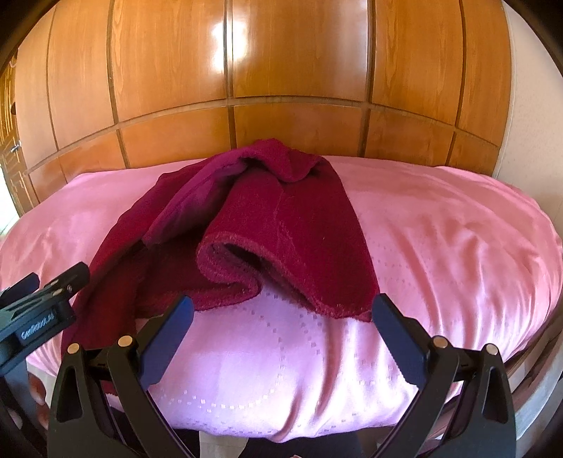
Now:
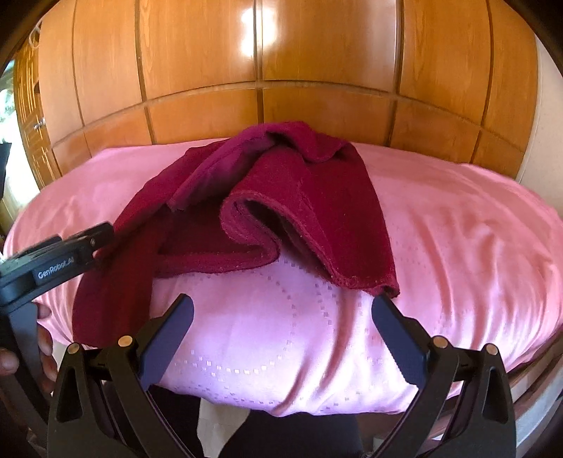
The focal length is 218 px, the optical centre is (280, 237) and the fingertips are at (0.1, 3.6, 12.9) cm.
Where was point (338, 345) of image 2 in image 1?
[329, 373]
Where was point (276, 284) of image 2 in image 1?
[260, 319]
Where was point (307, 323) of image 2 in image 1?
[295, 354]
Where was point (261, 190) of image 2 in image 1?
[237, 231]
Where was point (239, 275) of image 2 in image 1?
[222, 311]
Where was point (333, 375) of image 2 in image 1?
[327, 401]
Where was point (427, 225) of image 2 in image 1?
[409, 238]
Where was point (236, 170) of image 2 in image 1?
[210, 201]
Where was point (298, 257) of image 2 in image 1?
[281, 289]
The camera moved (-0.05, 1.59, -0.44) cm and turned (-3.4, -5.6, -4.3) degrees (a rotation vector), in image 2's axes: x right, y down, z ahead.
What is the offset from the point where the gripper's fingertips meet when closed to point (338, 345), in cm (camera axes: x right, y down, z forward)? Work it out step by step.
Match in image 1: (329, 373)
Lens distortion: too large to triangulate
Depth: about 13.7 cm
Right of the camera: about 4.2 cm
Down from the camera: about 7.7 cm
From the fingertips = (right, down, depth) - fingertips = (4.2, 7.7, 13.7) - (0.1, 3.6, 12.9) = (4.1, 4.1, 0.8) cm
Between the fingers? no
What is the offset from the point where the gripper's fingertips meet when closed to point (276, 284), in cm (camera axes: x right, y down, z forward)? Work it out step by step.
Match in image 1: (260, 319)
Lens distortion: too large to triangulate
Depth: about 16.8 cm
Right of the camera = (x - centre x) * depth / focal length = (276 - 280) * 16.8 / 218 = -0.3 cm
Down from the camera = (y - centre y) * depth / focal length = (284 - 237) * 16.8 / 218 = 3.6 cm
From the fingertips = (right, down, depth) - fingertips = (-0.3, 3.6, 16.8) - (0.1, 3.6, 12.9) = (-0.4, 0.0, 3.9) cm
Between the fingers? no
